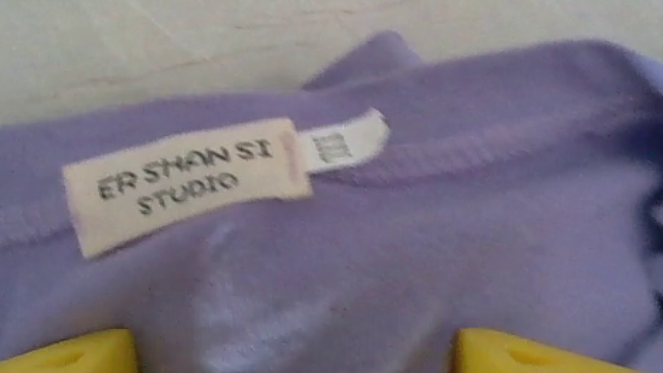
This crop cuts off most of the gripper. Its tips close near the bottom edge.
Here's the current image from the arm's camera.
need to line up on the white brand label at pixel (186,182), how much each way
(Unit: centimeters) 1.9cm to the left, 2.3cm up
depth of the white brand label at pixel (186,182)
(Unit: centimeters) 9.9cm
